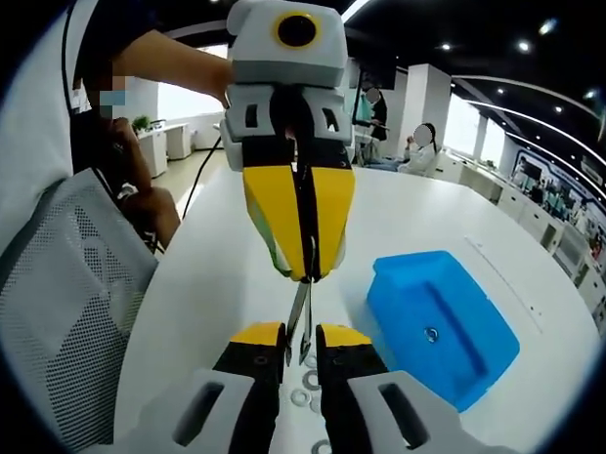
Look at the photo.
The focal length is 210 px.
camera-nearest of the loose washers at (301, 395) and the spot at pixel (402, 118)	the loose washers at (301, 395)
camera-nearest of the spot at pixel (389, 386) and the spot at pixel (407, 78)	the spot at pixel (389, 386)
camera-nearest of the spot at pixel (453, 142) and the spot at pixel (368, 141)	the spot at pixel (368, 141)
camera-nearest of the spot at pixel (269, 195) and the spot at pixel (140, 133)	the spot at pixel (269, 195)
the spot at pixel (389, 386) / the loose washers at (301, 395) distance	11 centimeters
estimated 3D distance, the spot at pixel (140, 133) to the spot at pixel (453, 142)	639 centimeters
